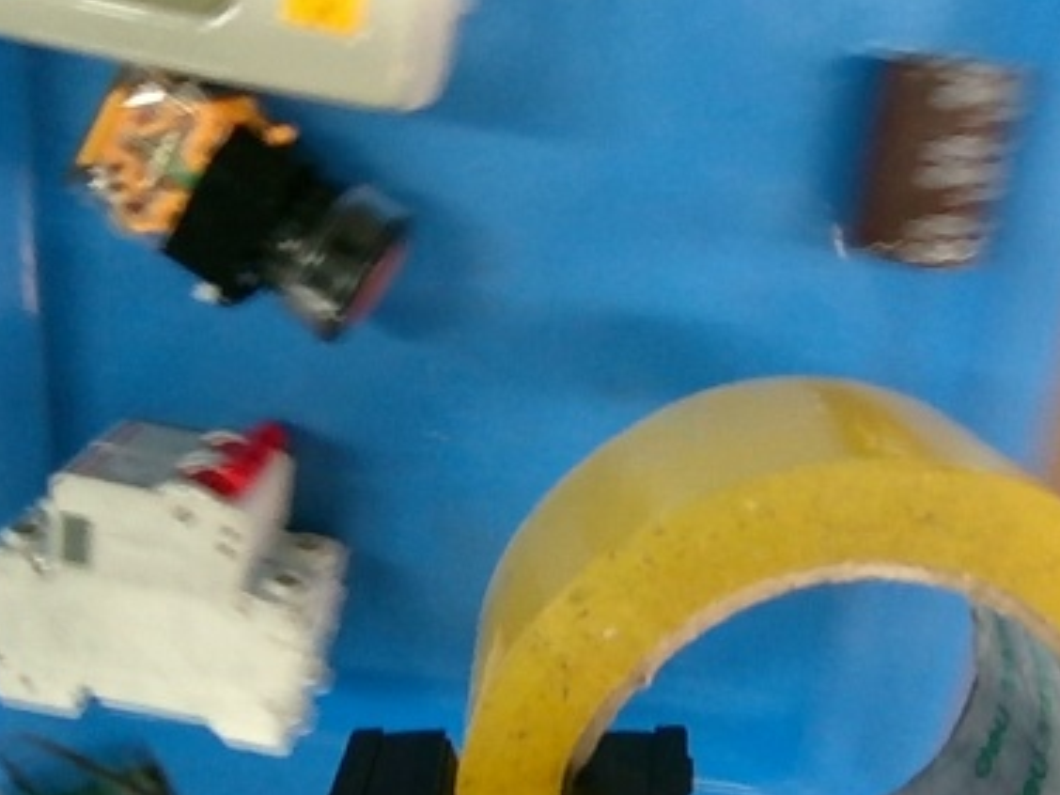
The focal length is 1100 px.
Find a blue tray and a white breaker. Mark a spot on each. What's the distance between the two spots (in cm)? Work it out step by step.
Blue tray: pixel (624, 173), depth ≈ 25.4 cm
White breaker: pixel (156, 593), depth ≈ 25.9 cm
Offset in the image plane ≈ 14.8 cm
Depth offset = 25.9 − 25.4 = 0.5 cm
Straight-line distance = √(offset in the image plane² + depth offset²) = √(14.8² + 0.5²) = 14.8 cm
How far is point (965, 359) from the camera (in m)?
0.250
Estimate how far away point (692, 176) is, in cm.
25.3
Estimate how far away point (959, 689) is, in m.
0.267
